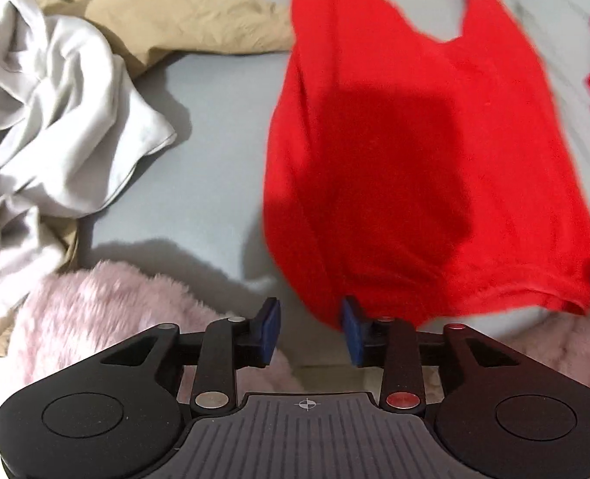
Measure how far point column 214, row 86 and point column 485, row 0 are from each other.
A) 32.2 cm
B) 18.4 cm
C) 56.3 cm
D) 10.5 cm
A)
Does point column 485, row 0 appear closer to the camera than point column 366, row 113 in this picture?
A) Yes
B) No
B)
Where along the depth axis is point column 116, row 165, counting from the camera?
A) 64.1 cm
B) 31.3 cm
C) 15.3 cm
C)
